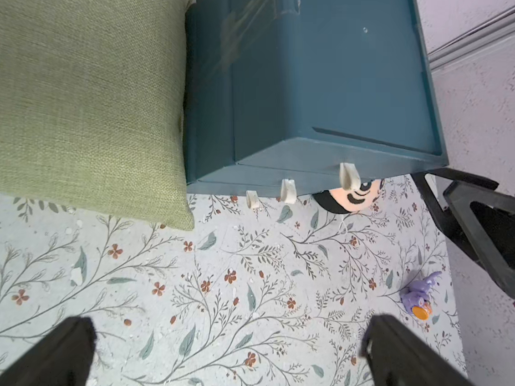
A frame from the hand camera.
fingertips to the green cushion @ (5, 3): 22.5 cm
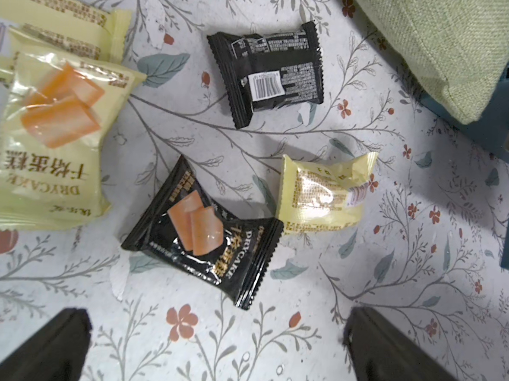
fingertips to the yellow crinkly packet @ (321, 191): 10.4 cm
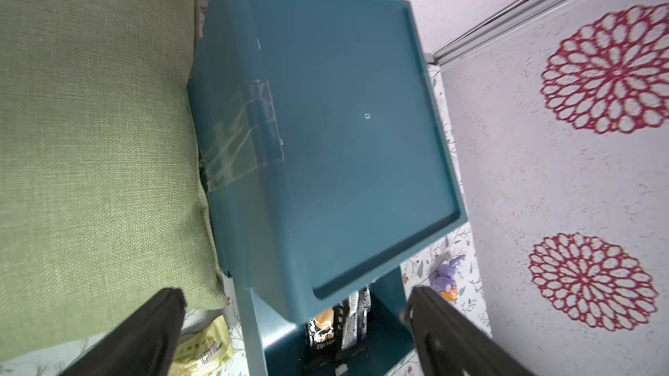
fingertips to the green cushion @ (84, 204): 17.4 cm
